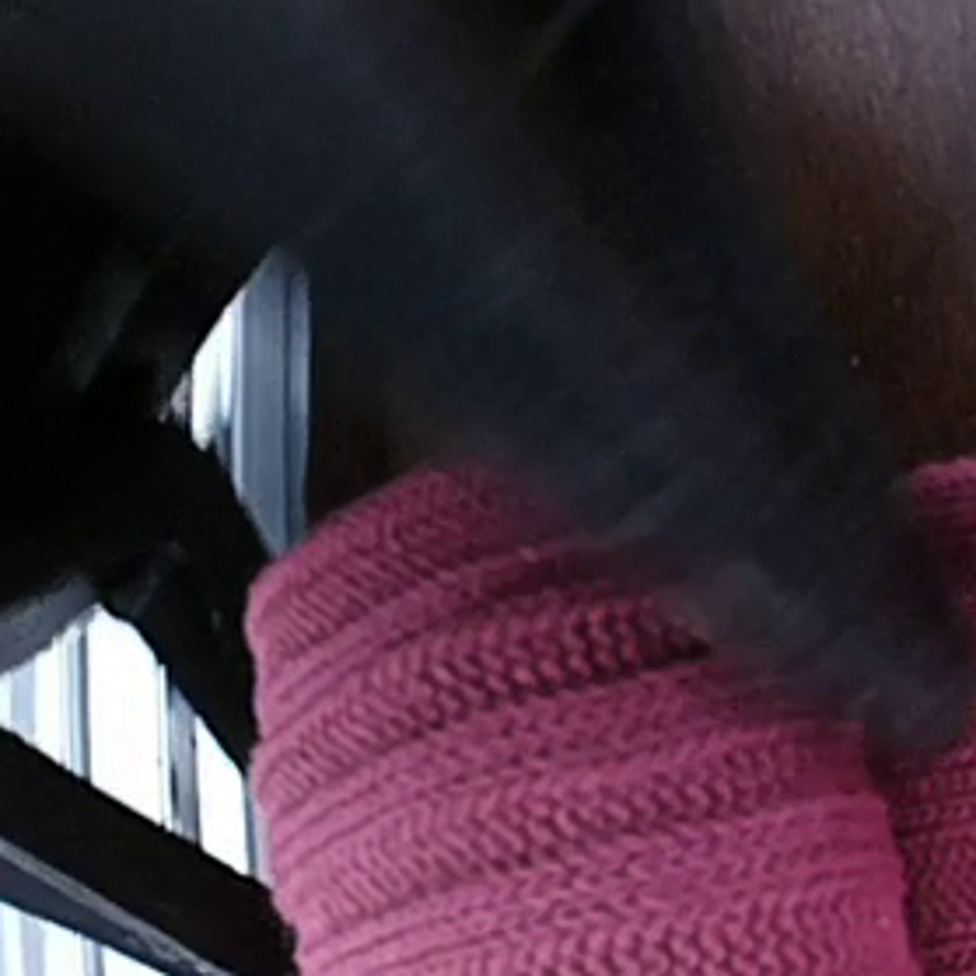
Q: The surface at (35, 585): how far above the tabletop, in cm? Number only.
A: 4
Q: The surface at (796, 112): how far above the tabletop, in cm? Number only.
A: 0
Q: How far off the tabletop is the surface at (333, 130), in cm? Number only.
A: 6
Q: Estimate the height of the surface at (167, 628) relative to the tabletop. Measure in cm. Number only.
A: 2
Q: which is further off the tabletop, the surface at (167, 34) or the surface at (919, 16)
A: surface at (167, 34)
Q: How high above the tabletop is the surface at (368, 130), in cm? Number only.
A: 6
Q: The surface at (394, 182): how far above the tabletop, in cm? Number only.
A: 6
